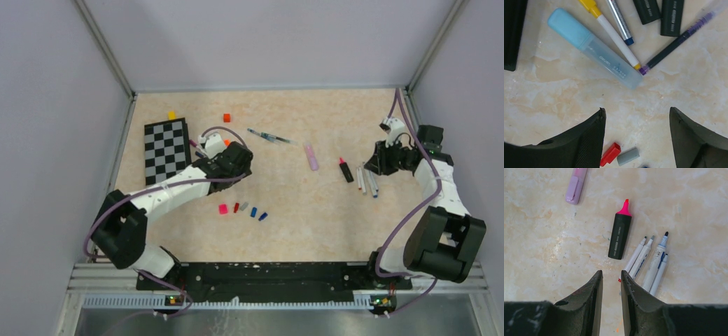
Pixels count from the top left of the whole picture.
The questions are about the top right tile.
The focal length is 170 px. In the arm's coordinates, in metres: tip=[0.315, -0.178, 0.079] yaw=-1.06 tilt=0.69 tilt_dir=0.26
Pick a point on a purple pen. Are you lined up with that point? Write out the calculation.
Purple pen: pixel (680, 37)
Spot straight below the gripper: (628, 93)
Offset right in the image ≈ 0.064 m
Offset up in the image ≈ 0.071 m
Image right, in the arm's axes = (cos(yaw), sin(yaw)) = (cos(-1.06), sin(-1.06)) = (0.489, -0.872)
Image up, in the arm's axes = (-sin(yaw), cos(yaw)) = (0.872, 0.489)
Move = offset right × image right + offset up × image up = 0.064 × (0.489, -0.872) + 0.071 × (0.872, 0.489) = (0.093, -0.021) m
New position = tip + move = (0.315, -0.178) + (0.093, -0.021) = (0.408, -0.199) m
Distance to move = √(0.093² + (-0.021)²) = 0.095 m
Lined up (within 0.02 m)? 0.095 ≥ 0.02, so no
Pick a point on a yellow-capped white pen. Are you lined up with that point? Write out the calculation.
Yellow-capped white pen: pixel (607, 24)
Spot straight below the gripper: (628, 93)
Offset right in the image ≈ -0.023 m
Offset up in the image ≈ 0.083 m
Image right, in the arm's axes = (cos(yaw), sin(yaw)) = (cos(-1.06), sin(-1.06)) = (0.489, -0.872)
Image up, in the arm's axes = (-sin(yaw), cos(yaw)) = (0.872, 0.489)
Move = offset right × image right + offset up × image up = -0.023 × (0.489, -0.872) + 0.083 × (0.872, 0.489) = (0.061, 0.061) m
New position = tip + move = (0.315, -0.178) + (0.061, 0.061) = (0.376, -0.117) m
Distance to move = √(0.061² + 0.061²) = 0.086 m
Lined up (within 0.02 m)? 0.086 ≥ 0.02, so no
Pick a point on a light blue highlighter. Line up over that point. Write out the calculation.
Light blue highlighter: pixel (592, 47)
Spot straight below the gripper: (628, 93)
Offset right in the image ≈ -0.040 m
Offset up in the image ≈ 0.057 m
Image right, in the arm's axes = (cos(yaw), sin(yaw)) = (cos(-1.06), sin(-1.06)) = (0.489, -0.872)
Image up, in the arm's axes = (-sin(yaw), cos(yaw)) = (0.872, 0.489)
Move = offset right × image right + offset up × image up = -0.040 × (0.489, -0.872) + 0.057 × (0.872, 0.489) = (0.030, 0.063) m
New position = tip + move = (0.315, -0.178) + (0.030, 0.063) = (0.345, -0.115) m
Distance to move = √(0.030² + 0.063²) = 0.070 m
Lined up before moving (within 0.02 m)? 0.070 ≥ 0.02, so no
